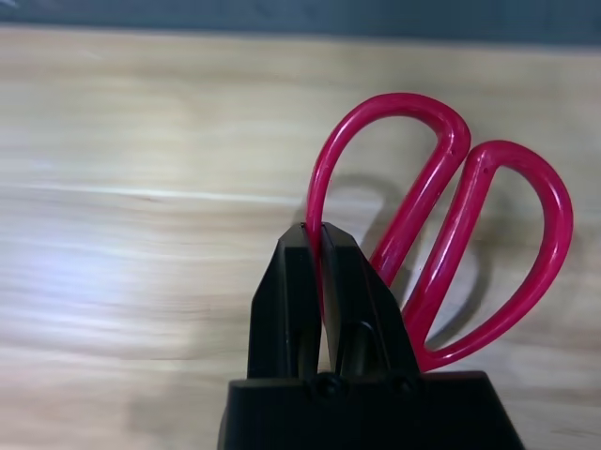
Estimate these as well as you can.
Is point (357, 188) further back in the scene than point (454, 414)? Answer in JSON.
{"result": true}

Is it point (328, 232) or point (512, 188) that's closer to the camera? Answer in JSON.
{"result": "point (328, 232)"}

Camera distance of point (439, 159), in centimetres? Answer in JSON.
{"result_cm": 12.7}

Using depth, how far is point (520, 190) from point (454, 414), in centimetres? Answer in JSON.
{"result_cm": 15.2}

In this picture, how far from the camera is point (520, 190), in centimetres? Answer in JSON.
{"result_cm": 17.8}

Determine the distance from point (512, 188) to point (357, 188). In centimetres, please. Answer in JSON.
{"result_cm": 7.5}

what is distance of point (492, 236) to the camera
In centimetres, please. Answer in JSON.
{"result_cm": 17.6}

If I drew a straight line from point (492, 236) to point (328, 232), how long would it be, in centimetres? Answer in JSON.
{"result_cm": 9.7}

